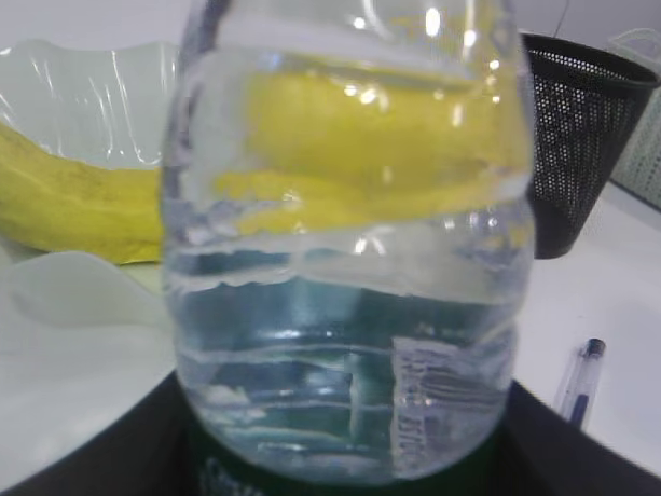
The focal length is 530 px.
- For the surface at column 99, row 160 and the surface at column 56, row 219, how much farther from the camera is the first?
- Approx. 7.3 cm
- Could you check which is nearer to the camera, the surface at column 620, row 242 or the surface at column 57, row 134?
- The surface at column 57, row 134
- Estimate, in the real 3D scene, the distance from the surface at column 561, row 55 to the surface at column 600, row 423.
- Approx. 21.5 cm
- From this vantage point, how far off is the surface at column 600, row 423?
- Approx. 19.9 cm
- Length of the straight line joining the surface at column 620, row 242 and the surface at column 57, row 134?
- Approx. 32.0 cm
